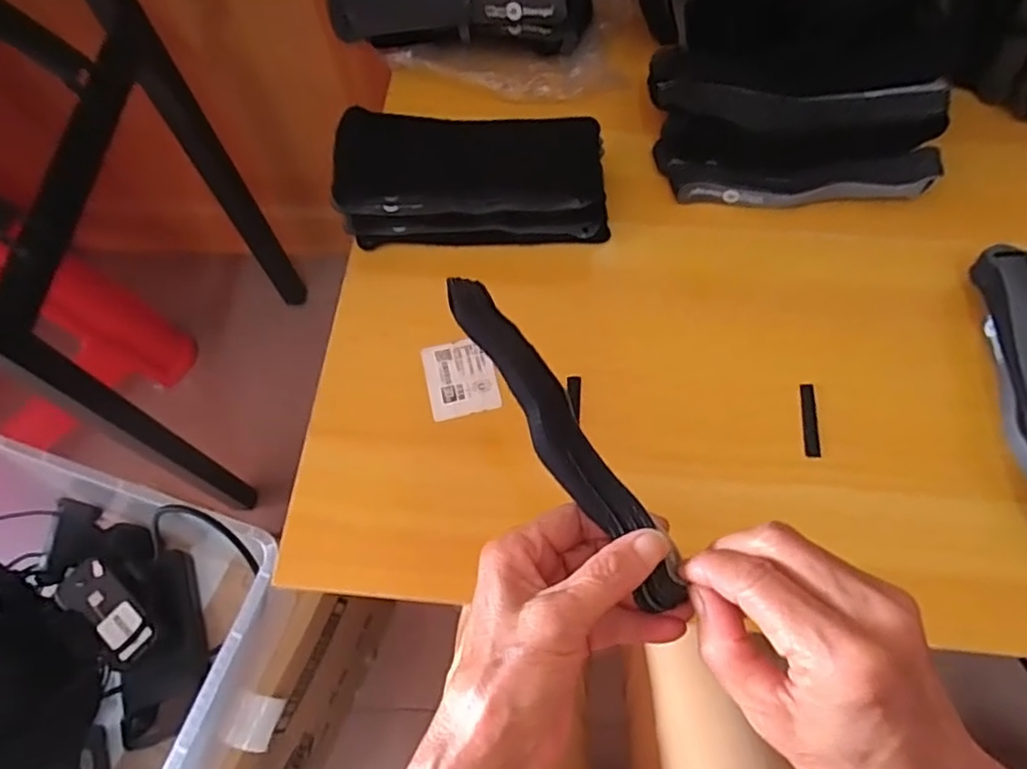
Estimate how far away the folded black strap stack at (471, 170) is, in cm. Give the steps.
Edges: (332, 183), (604, 174)
Real size ≈ 21.4 cm
Size in pixels = sqrt((604 - 332)^2 + (183 - 174)^2) = 272 px
Focal length ≈ 650 px
Distance = focal length * real size / size in pixels = 650 * 21.4 / 272 = 51.1 cm
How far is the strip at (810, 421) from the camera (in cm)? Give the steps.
Edges: (805, 383), (813, 458)
Real size ≈ 5.1 cm
Size in pixels = sqrt((813 - 805)^2 + (458 - 383)^2) = 75 px
Distance = focal length * real size / size in pixels = 650 * 5.1 / 75 = 44.2 cm
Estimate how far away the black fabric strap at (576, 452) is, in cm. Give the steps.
Edges: (473, 280), (673, 610)
Real size ≈ 18.4 cm
Size in pixels = sqrt((673 - 473)^2 + (610 - 280)^2) = 386 px
Distance = focal length * real size / size in pixels = 650 * 18.4 / 386 = 31.0 cm
